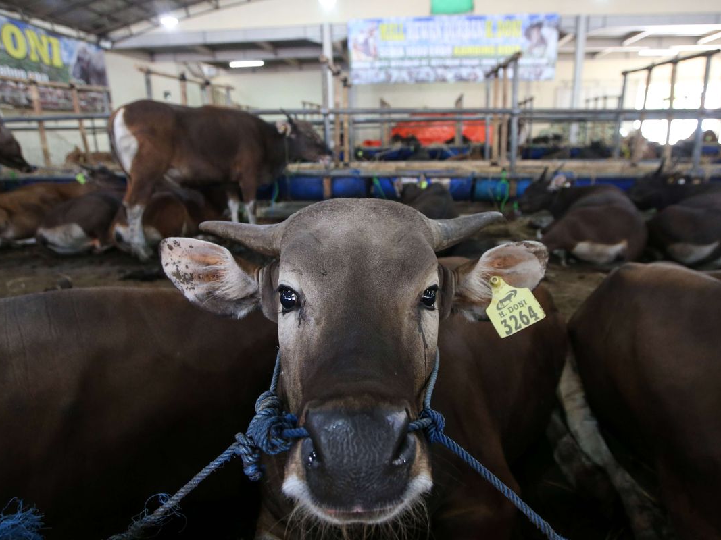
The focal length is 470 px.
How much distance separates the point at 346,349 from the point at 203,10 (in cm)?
2663

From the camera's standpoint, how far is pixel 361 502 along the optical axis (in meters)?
1.28

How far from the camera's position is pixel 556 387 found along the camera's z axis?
3.31 metres

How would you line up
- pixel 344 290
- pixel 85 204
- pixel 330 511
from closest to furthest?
pixel 330 511 < pixel 344 290 < pixel 85 204

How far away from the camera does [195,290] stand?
220cm

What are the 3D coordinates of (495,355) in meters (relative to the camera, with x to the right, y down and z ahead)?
(0.87, 0.55, 3.01)

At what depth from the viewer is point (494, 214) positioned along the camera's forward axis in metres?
2.27

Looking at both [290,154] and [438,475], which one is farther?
[290,154]

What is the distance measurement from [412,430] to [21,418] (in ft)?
5.82

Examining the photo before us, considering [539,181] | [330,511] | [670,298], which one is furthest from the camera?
[539,181]

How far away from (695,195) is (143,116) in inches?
359

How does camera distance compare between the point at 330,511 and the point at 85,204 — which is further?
the point at 85,204

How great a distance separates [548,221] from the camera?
9554mm

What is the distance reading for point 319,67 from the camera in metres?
28.9

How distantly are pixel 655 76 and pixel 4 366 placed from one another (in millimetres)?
35440

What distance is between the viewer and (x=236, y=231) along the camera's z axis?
222cm

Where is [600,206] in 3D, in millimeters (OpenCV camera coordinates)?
(3777, -1004, 7321)

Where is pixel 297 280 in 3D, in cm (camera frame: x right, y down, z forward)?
(-24, 4, 182)

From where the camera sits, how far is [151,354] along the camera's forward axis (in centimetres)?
246

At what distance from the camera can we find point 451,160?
13031mm

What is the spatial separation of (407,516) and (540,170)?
31.9 feet

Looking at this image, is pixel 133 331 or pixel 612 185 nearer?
pixel 133 331

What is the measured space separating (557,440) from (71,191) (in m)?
10.1
